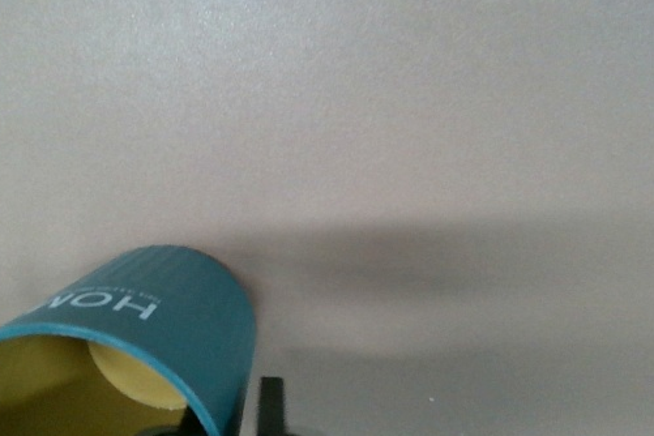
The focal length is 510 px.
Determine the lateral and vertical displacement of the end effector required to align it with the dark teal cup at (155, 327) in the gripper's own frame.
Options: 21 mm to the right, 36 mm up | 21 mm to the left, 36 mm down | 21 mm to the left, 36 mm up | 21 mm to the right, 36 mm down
21 mm to the left, 36 mm up
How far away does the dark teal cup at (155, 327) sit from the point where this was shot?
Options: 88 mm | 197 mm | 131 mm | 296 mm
131 mm
